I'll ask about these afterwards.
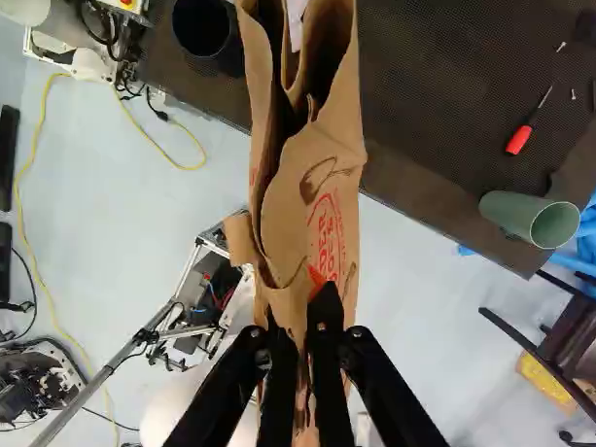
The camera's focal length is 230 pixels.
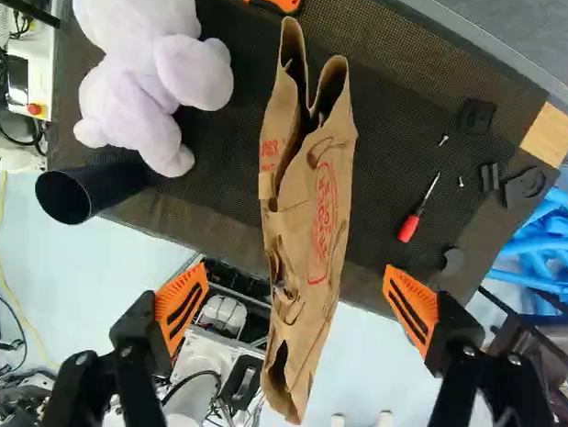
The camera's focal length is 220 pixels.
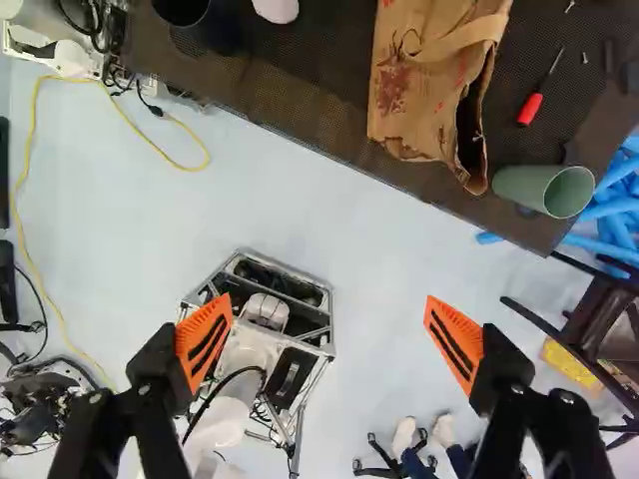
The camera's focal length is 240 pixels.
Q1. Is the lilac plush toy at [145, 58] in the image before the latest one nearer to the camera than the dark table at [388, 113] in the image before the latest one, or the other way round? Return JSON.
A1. {"estimate": "lilac plush toy"}

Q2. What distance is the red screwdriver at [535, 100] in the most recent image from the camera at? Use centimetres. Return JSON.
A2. {"estimate_cm": 47.7}

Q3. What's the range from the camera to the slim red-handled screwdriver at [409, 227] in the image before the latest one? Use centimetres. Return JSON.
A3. {"estimate_cm": 48.6}

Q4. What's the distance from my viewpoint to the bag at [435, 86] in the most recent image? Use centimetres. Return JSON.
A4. {"estimate_cm": 34.5}

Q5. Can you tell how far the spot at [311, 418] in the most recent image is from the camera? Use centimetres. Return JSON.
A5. {"estimate_cm": 172.3}

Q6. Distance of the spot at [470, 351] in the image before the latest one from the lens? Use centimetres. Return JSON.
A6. {"estimate_cm": 9.6}

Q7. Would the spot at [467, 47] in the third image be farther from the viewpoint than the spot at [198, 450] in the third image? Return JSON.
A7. {"estimate": false}

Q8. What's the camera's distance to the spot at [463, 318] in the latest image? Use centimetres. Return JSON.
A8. {"estimate_cm": 14.6}

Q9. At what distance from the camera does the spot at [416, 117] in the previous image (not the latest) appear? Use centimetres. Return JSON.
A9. {"estimate_cm": 44.2}

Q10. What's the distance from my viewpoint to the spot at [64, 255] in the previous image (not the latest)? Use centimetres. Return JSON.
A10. {"estimate_cm": 130.9}

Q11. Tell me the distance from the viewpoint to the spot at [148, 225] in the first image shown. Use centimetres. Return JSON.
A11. {"estimate_cm": 131.4}

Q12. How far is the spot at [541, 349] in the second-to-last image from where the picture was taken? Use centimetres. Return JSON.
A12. {"estimate_cm": 75.6}

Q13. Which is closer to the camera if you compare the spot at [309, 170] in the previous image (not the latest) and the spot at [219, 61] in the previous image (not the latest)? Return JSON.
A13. {"estimate": "spot at [309, 170] in the previous image (not the latest)"}

